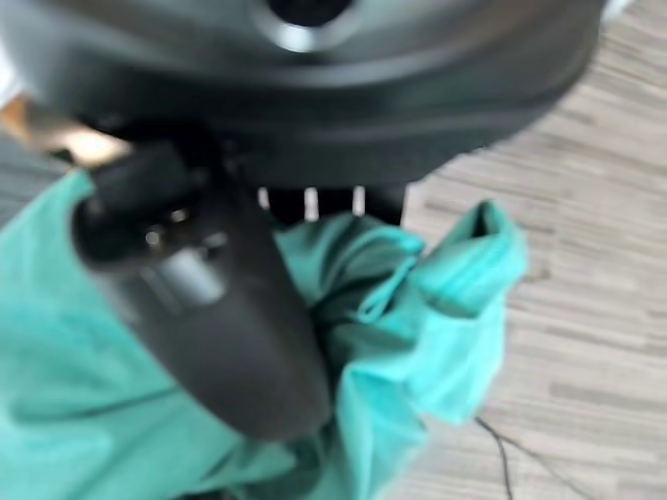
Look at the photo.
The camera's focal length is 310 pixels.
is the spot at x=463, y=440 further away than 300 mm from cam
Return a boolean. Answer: True
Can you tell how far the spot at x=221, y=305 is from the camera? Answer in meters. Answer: 0.055 m
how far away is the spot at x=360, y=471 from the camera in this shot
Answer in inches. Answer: 3.3 in
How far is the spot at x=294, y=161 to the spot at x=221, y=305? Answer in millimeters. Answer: 30 mm
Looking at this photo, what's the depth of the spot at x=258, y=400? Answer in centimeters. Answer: 7.2 cm
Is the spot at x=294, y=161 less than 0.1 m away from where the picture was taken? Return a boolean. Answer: True
